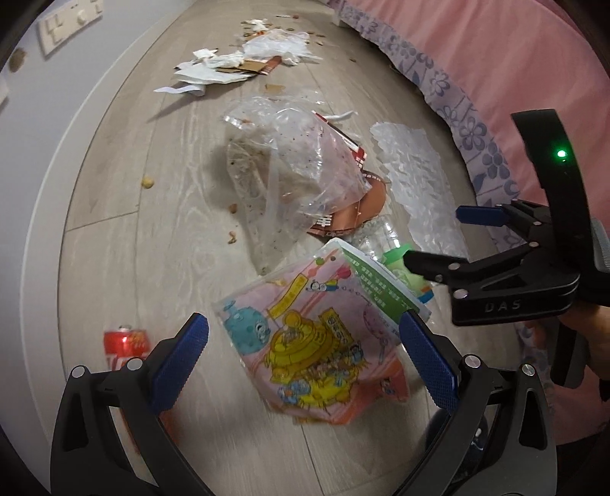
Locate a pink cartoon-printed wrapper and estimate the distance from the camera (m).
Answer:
(313, 343), 0.212 m

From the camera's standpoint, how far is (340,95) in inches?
16.68

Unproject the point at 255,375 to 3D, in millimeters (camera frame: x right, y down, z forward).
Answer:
(-50, 132, 215)

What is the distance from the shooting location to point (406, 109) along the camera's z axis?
0.450m

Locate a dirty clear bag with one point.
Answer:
(290,172)

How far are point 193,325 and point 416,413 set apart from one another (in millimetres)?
304

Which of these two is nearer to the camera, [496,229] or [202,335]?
[202,335]

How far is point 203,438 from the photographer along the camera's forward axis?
0.604ft

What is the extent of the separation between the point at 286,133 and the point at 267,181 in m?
0.058

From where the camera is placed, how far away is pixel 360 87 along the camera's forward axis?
17.76 inches

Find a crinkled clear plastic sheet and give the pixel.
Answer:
(416, 183)

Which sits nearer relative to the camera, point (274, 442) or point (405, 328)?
point (405, 328)

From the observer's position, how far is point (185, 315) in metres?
0.236

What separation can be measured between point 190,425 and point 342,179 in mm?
343

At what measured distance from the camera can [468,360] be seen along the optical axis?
0.065 meters

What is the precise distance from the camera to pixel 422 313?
0.208 metres

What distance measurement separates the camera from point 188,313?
0.238 m

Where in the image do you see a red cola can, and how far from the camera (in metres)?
(124, 343), 0.169 metres

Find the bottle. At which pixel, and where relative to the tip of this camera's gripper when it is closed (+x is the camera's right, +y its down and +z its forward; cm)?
(385, 244), offset (9.3, -3.9, 12.4)

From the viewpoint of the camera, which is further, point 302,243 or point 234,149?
point 302,243

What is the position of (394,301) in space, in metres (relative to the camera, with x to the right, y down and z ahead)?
(0.090, 0.053, 0.217)

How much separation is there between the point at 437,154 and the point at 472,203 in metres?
0.120
